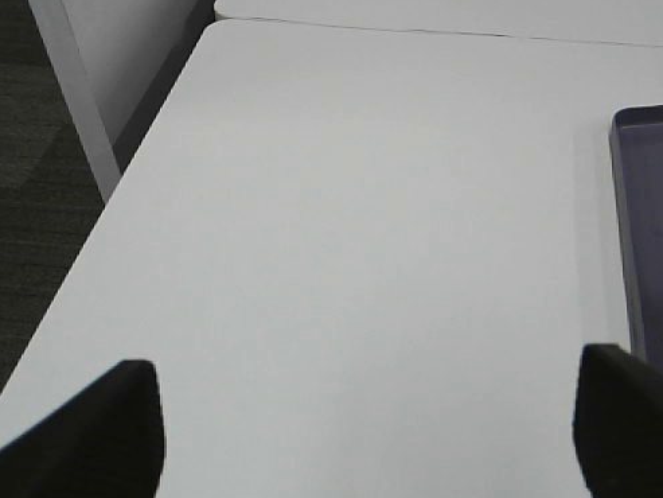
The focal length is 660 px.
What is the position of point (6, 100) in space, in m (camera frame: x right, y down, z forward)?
(-0.796, -0.366, 1.668)

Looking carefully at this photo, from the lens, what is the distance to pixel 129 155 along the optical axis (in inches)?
23.77

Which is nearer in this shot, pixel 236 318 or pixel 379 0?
pixel 236 318

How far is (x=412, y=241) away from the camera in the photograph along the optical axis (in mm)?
464

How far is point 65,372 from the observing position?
40.9 centimetres

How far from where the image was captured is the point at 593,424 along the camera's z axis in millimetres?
112

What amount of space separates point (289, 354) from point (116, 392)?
310 mm

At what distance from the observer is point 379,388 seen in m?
0.40

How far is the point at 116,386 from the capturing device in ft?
0.34

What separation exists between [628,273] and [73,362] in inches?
14.09

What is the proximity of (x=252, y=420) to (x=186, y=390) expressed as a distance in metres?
0.04

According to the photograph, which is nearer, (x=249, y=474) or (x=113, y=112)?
(x=249, y=474)

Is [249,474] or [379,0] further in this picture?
[379,0]

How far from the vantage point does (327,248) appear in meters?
0.46

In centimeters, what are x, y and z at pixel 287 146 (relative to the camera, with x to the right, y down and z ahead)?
(-3.5, -8.2, 52.9)

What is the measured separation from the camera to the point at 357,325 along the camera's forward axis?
1.386 feet

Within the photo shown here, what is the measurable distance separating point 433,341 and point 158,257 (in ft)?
0.64

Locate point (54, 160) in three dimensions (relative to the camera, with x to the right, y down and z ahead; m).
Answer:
(-0.622, -0.199, 1.528)

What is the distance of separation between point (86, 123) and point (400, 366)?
1.083 feet

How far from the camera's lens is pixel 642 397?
0.10 m
